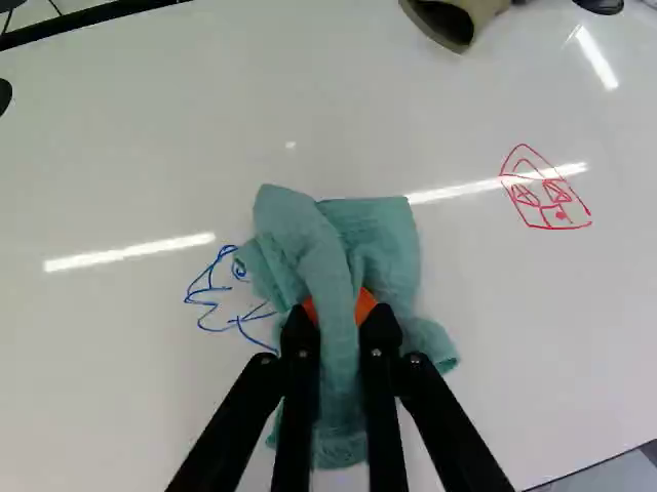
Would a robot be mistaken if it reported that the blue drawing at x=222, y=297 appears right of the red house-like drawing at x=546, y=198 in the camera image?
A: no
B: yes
B
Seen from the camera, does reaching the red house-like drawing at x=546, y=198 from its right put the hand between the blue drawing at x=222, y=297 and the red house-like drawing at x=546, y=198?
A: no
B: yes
A
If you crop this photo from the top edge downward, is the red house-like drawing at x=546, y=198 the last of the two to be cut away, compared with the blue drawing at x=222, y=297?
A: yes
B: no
B
